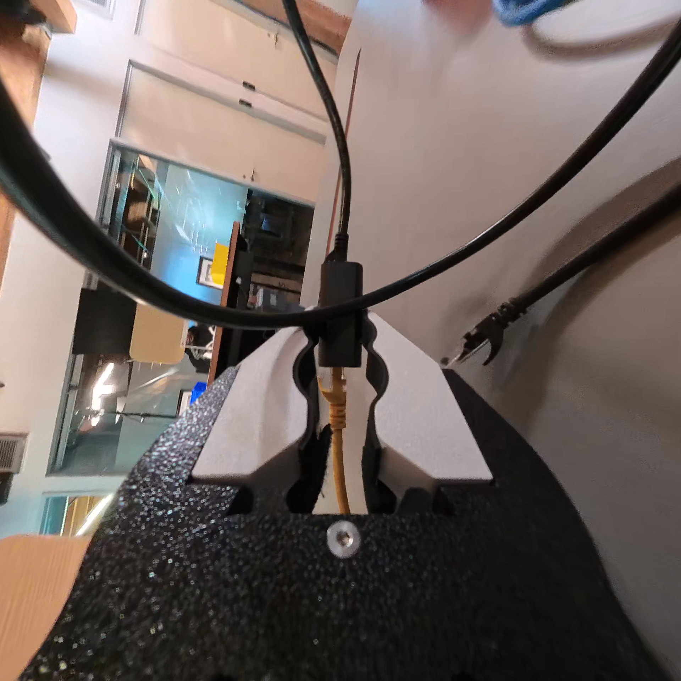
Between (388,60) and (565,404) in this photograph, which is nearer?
(565,404)

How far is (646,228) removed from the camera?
0.282ft

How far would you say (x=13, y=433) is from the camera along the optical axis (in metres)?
2.92

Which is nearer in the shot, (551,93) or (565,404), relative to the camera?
(565,404)

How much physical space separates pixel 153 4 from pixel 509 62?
5.43 m

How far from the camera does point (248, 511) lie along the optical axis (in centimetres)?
6.4

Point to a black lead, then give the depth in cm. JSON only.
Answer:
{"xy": [346, 194], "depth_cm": 14.6}

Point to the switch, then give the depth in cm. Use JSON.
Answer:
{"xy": [339, 317], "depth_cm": 12.4}

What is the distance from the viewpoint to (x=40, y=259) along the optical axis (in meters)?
2.98

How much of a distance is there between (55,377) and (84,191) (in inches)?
80.42

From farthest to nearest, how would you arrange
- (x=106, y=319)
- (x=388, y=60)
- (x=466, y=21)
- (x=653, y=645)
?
(x=106, y=319)
(x=388, y=60)
(x=466, y=21)
(x=653, y=645)

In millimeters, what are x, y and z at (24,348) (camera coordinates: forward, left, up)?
(2947, 3262, -79)

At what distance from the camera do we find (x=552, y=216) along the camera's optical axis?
0.12 m

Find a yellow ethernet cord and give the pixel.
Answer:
(338, 416)

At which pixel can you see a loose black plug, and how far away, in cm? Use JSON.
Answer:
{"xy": [482, 341], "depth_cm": 12.4}

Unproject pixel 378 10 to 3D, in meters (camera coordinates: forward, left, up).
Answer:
(0.394, -0.052, 0.455)

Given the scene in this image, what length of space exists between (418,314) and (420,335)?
1.5cm

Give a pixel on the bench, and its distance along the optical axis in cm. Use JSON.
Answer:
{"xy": [479, 154], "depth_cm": 16.2}

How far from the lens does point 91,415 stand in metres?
1.33

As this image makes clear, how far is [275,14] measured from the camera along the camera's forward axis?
261.5cm

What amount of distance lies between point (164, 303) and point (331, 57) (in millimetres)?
5706

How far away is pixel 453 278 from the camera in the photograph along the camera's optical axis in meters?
0.17
